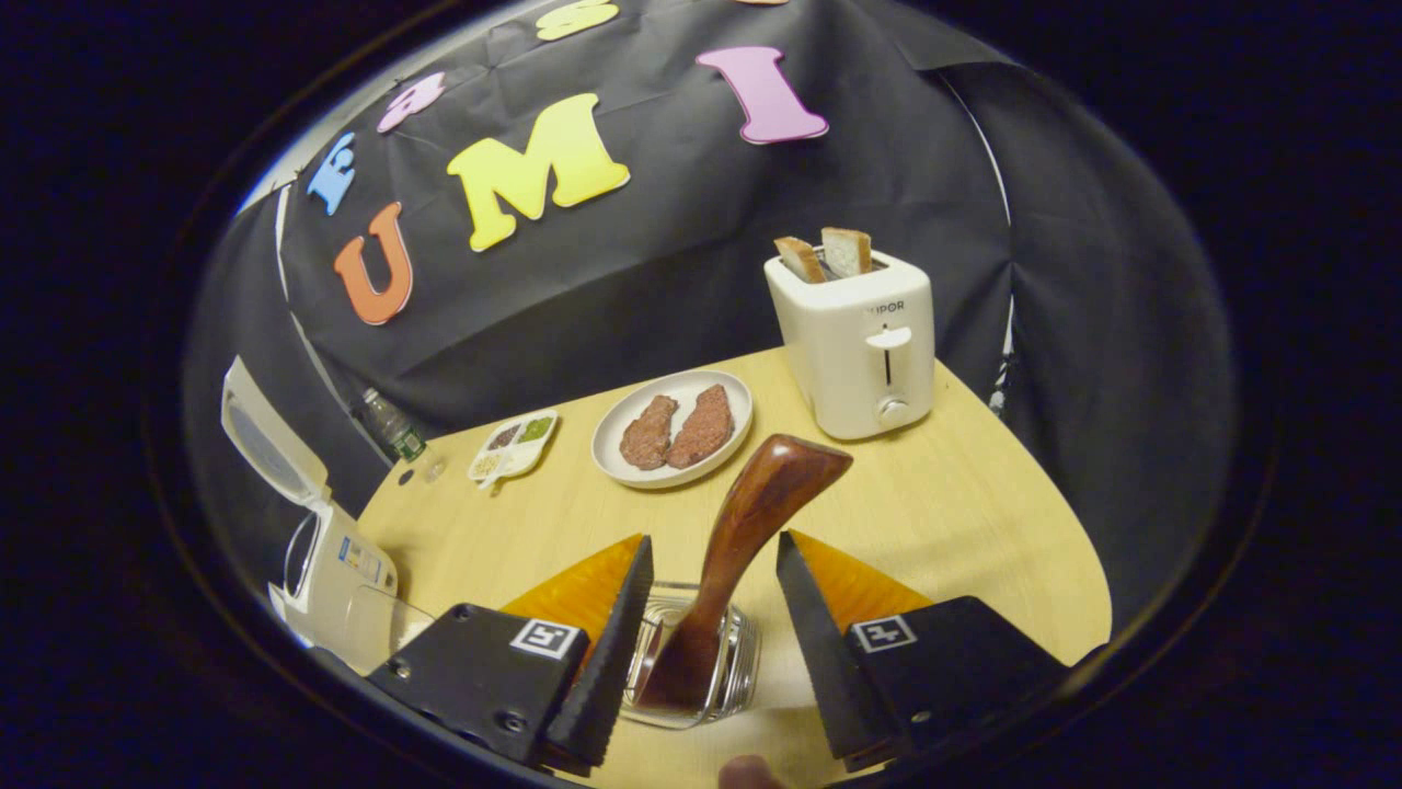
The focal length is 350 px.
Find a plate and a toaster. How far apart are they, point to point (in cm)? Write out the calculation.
Plate: at (684, 385), depth ≈ 49.1 cm
Toaster: at (854, 319), depth ≈ 23.9 cm
Difference in the image plane ≈ 14.7 cm
Depth difference = 49.1 − 23.9 = 25.2 cm
Total distance = √(difference in the image plane² + depth difference²) = √(14.7² + 25.2²) = 29.2 cm
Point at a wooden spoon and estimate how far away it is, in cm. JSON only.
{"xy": [761, 494], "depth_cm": 10.4}
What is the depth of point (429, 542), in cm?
36.3
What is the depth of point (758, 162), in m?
0.47
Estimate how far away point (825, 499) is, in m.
0.28
